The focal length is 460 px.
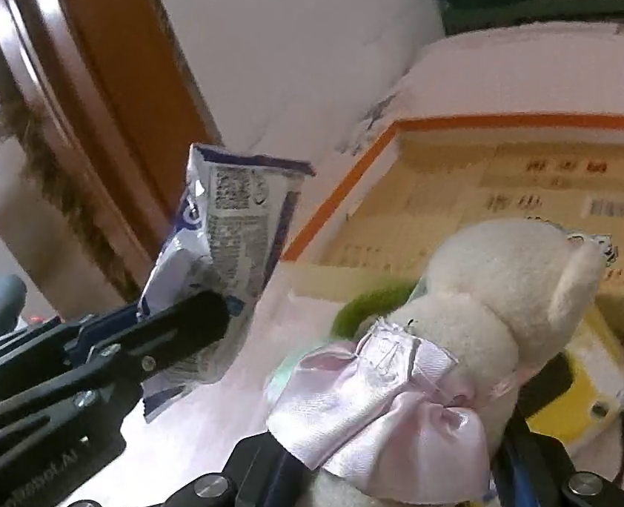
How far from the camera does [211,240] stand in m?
0.155

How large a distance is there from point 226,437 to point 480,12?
1196 mm

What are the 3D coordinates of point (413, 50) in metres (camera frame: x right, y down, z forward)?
(0.200, -0.435, 0.893)

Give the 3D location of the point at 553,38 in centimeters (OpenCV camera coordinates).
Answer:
(37.4, -36.1, 61.1)

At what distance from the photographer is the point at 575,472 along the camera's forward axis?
2.72 inches

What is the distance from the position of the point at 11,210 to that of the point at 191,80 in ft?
1.140

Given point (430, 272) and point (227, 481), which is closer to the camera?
point (227, 481)

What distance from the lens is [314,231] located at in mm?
373

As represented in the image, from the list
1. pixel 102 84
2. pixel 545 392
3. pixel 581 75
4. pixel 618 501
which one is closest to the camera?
pixel 618 501

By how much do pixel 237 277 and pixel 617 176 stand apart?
0.321 m

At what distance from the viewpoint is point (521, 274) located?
9.6 centimetres

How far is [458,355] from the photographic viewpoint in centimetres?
9.0

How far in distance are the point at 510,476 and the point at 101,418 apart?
100 millimetres

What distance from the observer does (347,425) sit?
3.30 inches

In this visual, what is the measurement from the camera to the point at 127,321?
17.1cm

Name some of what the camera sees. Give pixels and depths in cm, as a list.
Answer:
- pink satin dress [432, 364]: 8.8 cm

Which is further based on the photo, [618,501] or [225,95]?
[225,95]

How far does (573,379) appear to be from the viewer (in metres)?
0.190
